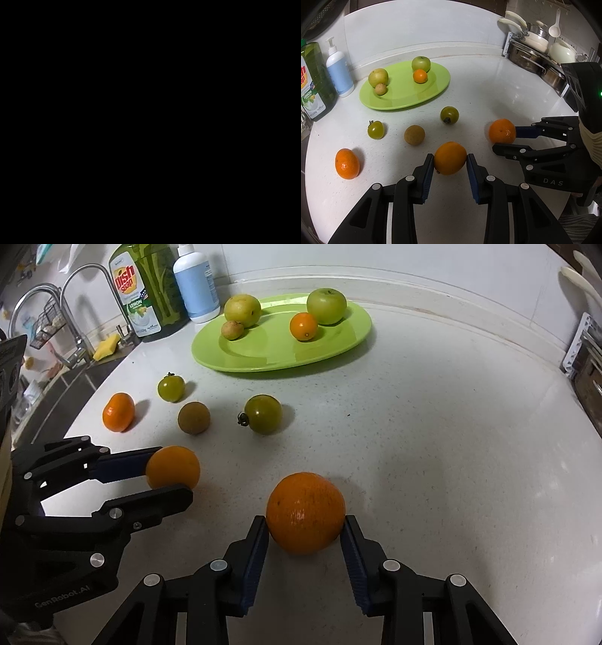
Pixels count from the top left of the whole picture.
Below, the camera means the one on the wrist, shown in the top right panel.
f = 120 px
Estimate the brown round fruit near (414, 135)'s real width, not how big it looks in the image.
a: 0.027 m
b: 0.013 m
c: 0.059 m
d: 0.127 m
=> a
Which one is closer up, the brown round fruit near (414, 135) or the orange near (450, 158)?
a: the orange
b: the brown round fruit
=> a
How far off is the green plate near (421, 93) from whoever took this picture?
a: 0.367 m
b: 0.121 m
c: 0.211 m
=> c
